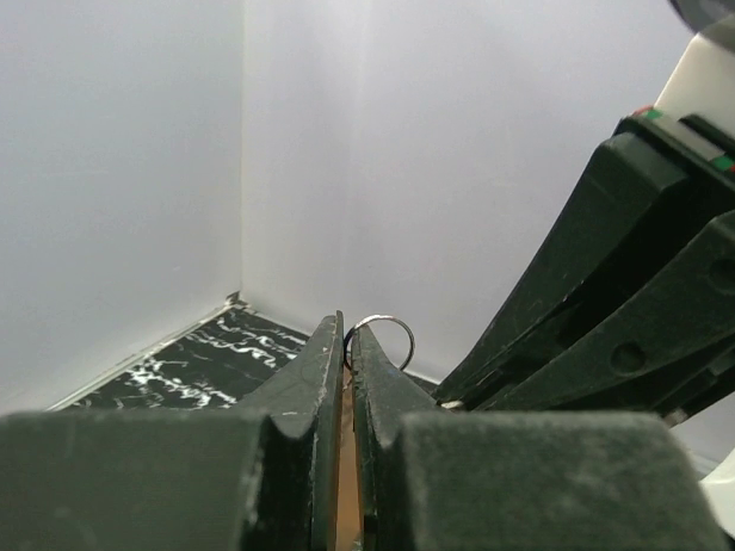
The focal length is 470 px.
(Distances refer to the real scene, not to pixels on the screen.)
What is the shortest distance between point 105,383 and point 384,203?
515mm

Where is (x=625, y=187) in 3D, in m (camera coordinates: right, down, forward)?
(0.068, -0.023, 0.124)

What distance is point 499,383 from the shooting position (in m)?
0.157

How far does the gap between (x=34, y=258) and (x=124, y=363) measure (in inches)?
8.93

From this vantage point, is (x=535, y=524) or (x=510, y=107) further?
(x=510, y=107)

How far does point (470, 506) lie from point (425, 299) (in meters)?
0.770

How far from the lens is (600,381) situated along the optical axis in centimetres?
13.2

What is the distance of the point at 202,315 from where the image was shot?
2.955 ft

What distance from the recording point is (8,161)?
21.23 inches

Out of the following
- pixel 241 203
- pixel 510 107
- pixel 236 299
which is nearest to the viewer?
pixel 510 107

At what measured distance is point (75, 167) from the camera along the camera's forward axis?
0.611m

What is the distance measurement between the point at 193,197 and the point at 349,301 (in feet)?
1.090

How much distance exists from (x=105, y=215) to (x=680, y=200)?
722 millimetres

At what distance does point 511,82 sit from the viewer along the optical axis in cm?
61.4

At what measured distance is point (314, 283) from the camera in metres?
0.893

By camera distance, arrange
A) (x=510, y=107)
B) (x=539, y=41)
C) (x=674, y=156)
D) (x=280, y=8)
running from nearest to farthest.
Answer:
(x=674, y=156) → (x=539, y=41) → (x=510, y=107) → (x=280, y=8)

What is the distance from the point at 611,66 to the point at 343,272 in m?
0.507

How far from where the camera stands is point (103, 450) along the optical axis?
0.104 feet

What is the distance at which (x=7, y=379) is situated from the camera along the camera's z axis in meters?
0.595

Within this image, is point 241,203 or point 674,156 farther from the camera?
point 241,203

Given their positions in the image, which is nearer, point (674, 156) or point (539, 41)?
point (674, 156)

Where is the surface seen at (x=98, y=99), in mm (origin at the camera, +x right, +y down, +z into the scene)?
(-360, -236, 609)

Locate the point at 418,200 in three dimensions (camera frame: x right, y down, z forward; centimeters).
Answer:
(7.9, -11.6, 73.5)
